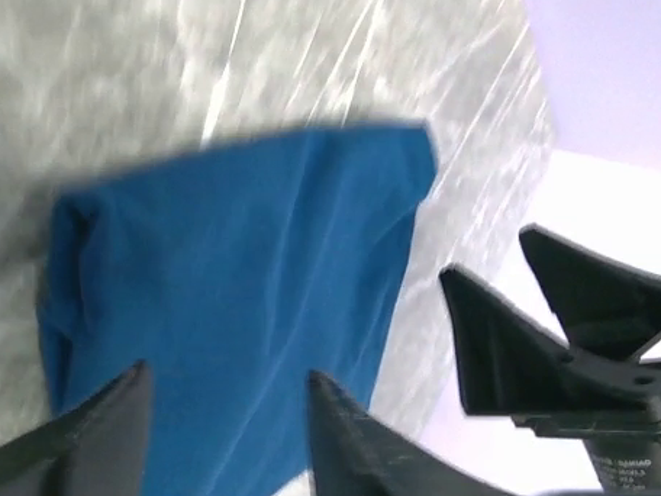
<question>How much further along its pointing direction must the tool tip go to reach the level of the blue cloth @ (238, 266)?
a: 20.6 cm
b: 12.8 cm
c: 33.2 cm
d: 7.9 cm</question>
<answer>d</answer>
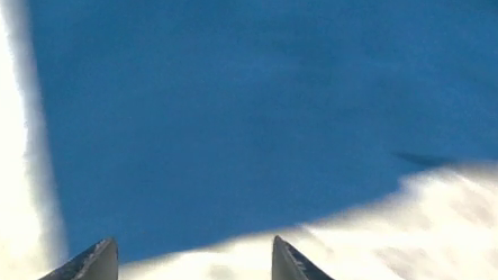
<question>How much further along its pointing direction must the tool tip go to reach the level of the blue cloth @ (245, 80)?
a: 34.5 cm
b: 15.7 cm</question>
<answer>b</answer>
